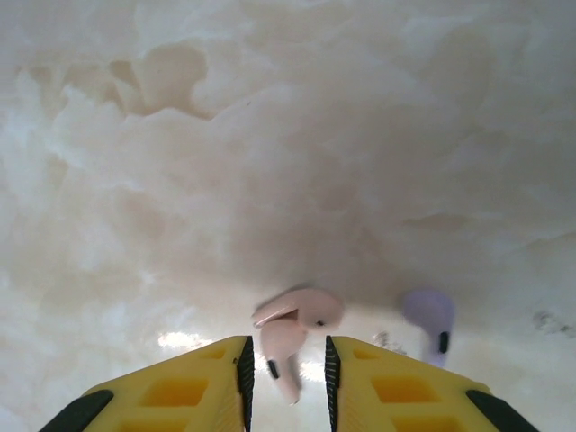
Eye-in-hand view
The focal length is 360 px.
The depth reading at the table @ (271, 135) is 0.128 meters.
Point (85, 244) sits 0.145 meters from the camera.
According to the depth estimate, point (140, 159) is 0.138 meters from the camera.
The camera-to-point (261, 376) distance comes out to 0.136 meters.
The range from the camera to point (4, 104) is 0.146 meters.
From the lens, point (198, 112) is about 0.132 meters away.
